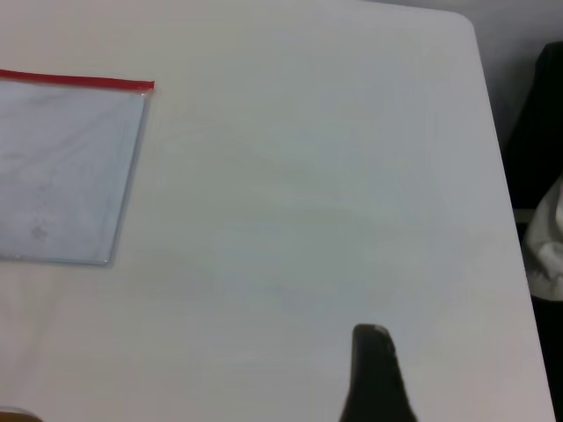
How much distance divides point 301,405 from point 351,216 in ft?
0.642

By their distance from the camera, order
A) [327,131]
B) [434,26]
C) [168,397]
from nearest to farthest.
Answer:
[168,397] < [327,131] < [434,26]

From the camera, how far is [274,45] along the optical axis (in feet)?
2.209

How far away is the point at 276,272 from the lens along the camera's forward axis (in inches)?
19.94

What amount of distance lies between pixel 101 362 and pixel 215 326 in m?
0.098

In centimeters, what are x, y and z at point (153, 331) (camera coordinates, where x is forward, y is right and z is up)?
(46.7, -10.7, -10.1)

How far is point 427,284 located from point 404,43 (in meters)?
0.342

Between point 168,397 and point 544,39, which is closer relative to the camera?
point 168,397

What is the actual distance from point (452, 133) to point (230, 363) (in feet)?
1.204

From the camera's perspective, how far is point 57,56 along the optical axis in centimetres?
62.9

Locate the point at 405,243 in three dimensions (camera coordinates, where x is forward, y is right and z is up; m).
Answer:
(0.537, 0.129, -0.029)

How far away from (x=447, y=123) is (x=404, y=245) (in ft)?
0.594

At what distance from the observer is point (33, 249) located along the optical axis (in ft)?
1.632

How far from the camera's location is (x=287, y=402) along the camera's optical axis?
44.5cm

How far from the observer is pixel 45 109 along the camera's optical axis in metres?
0.585

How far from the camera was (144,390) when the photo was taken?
17.34 inches

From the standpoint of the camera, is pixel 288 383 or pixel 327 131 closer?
pixel 288 383

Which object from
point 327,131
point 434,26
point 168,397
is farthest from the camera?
point 434,26

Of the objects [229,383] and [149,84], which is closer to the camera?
[229,383]

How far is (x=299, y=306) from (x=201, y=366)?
4.00 inches

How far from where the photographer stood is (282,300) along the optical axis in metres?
0.493

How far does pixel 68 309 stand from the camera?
0.471 meters

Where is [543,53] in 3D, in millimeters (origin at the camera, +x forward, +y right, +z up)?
(784, 387, 236)
